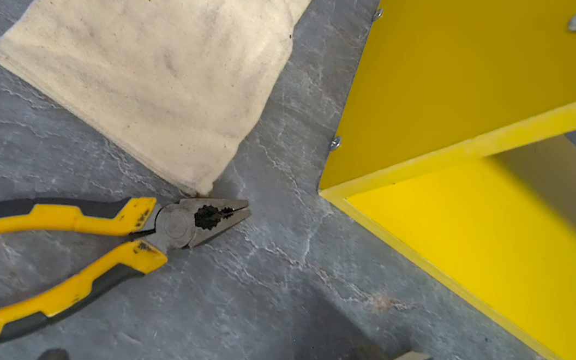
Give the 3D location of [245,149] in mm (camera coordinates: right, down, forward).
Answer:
(-28, -18, 228)

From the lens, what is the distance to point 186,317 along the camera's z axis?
18.6cm

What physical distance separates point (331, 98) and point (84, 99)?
17.4 cm

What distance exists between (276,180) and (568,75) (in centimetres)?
13.8

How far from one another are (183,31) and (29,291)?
0.517ft

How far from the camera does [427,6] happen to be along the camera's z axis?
0.861 ft

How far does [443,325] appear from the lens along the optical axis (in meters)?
0.288

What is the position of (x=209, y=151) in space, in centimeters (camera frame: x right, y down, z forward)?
(-4.5, -1.5, 20.4)

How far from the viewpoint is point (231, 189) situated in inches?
8.53

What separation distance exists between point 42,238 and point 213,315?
3.69 inches

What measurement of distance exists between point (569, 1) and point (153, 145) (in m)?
0.187

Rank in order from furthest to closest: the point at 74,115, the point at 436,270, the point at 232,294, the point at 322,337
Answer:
the point at 436,270
the point at 322,337
the point at 232,294
the point at 74,115

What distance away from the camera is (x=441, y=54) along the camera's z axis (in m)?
0.223

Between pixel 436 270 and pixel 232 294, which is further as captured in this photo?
pixel 436 270

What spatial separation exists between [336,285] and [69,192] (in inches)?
6.54

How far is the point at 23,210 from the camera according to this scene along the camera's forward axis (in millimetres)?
138

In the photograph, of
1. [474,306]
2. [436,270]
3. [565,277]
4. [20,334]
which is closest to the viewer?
[20,334]

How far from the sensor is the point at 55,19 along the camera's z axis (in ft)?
0.562

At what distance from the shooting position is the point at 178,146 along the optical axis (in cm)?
19.5

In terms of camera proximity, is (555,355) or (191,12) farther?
(555,355)

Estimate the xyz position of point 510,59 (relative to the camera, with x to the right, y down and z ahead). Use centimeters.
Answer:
(9.1, -4.9, 18.0)

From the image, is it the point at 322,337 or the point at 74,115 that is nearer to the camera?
the point at 74,115

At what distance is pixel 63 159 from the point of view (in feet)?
0.543
